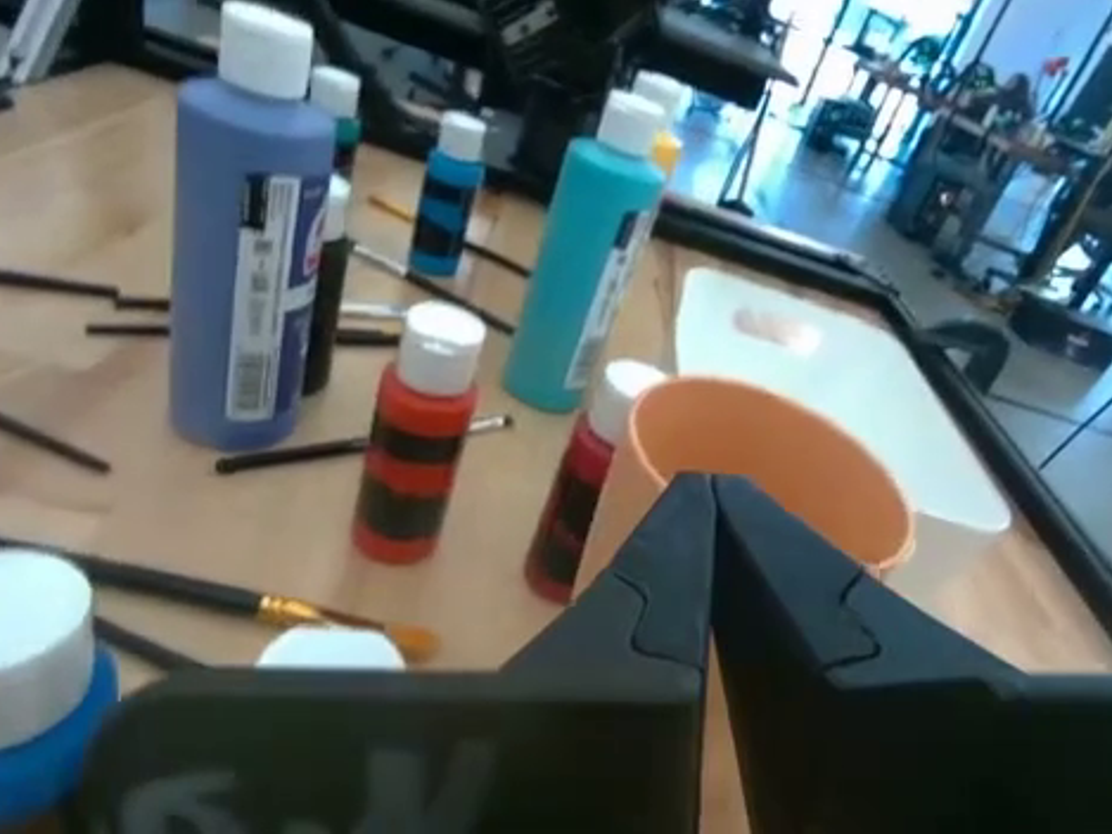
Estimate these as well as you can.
Question: Which of these is tinier in real life, the teal bottle located at <608, 195> or the red bottle located at <427, 392>? Format: JSON
Answer: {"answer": "red bottle"}

Question: Does the purple-blue paint bottle located at <254, 136> have to move left or right to be centred horizontally in the picture? Format: JSON
Answer: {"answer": "right"}

Question: Toward the red bottle located at <427, 392> in the image: is the teal bottle located at <608, 195> moved up or down? Format: JSON
Answer: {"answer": "down"}

